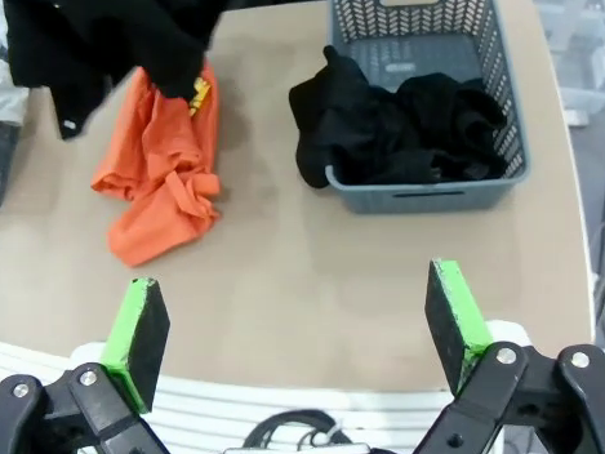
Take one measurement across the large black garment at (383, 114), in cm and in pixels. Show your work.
Physical size ≈ 25.2 cm
Edges: (295, 118), (501, 111)
Apparent size = √((501 - 295)² + (118 - 111)²) = 206 px
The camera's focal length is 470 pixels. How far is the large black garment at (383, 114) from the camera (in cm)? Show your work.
Depth = focal length × physical size / apparent size = 470 × 25.2 / 206 = 57.5 cm
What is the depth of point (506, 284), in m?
0.545
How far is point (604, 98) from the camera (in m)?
1.429
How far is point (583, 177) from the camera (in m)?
1.441
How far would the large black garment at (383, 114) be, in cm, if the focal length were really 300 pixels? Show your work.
Depth = focal length × physical size / apparent size = 300 × 25.2 / 206 = 36.7 cm
